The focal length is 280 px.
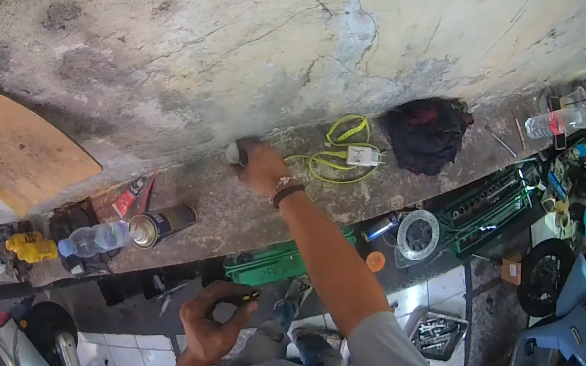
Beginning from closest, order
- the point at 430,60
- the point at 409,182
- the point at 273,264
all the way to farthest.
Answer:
1. the point at 430,60
2. the point at 409,182
3. the point at 273,264

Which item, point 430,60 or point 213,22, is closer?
point 213,22

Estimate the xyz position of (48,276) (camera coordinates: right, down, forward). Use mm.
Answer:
(-828, 344, 634)

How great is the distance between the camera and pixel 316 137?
0.605 m

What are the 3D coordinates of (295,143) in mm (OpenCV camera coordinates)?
(7, -88, 610)

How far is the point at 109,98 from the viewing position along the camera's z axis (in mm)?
267

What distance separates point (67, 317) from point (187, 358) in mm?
1823

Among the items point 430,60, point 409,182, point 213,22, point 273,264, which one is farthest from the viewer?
point 273,264

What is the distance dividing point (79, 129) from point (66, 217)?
494 mm

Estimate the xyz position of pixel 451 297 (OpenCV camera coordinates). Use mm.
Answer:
(961, 661, 1325)

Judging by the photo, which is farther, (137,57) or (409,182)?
(409,182)

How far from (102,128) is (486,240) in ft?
5.223

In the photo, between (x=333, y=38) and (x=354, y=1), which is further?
(x=333, y=38)

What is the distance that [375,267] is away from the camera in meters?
1.211

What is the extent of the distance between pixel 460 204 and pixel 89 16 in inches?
56.27

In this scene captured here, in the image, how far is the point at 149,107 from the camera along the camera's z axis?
0.329 metres

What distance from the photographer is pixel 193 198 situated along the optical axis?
617 millimetres

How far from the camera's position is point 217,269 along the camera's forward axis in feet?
3.854

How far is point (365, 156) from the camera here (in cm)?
58.1

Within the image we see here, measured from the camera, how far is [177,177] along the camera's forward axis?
619 millimetres

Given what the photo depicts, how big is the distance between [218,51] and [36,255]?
2.719ft

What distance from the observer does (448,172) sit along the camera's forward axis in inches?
23.58

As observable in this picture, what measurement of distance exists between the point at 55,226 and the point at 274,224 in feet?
2.185
